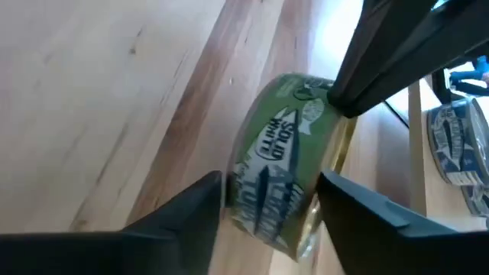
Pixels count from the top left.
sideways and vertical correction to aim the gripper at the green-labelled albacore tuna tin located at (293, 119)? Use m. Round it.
Right: 0.01 m, up: 0.03 m
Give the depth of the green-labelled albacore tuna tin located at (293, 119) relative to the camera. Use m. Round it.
Approx. 0.09 m
